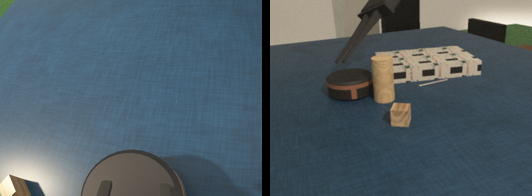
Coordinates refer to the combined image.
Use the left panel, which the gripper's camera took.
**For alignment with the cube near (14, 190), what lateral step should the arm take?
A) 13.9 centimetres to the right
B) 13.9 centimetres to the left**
B

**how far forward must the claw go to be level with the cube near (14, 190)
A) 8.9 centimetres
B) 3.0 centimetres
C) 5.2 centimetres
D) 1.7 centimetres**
B

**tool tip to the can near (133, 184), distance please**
2.4 centimetres

